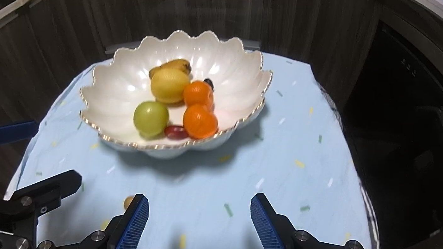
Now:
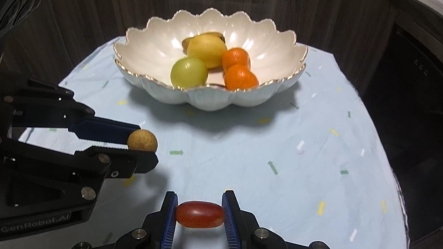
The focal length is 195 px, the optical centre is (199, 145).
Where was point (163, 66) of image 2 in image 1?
[131, 102]
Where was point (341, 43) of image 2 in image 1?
[322, 45]
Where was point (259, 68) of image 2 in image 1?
[224, 95]
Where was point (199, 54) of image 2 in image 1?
[161, 92]
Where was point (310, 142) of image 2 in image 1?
[271, 178]
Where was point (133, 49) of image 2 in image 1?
[100, 88]
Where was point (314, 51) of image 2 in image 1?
[290, 63]
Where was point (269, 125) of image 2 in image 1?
[229, 163]
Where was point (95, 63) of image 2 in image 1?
[71, 98]
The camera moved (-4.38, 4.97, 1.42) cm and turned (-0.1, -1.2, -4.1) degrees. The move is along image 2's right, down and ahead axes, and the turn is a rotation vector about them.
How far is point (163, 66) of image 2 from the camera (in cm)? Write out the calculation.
Same point in image 1: (131, 102)
Lens distortion: too large to triangulate
Depth: about 30.1 cm
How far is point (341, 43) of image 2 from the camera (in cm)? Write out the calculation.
Same point in image 1: (322, 45)
Lens distortion: too large to triangulate
Depth: about 47.7 cm
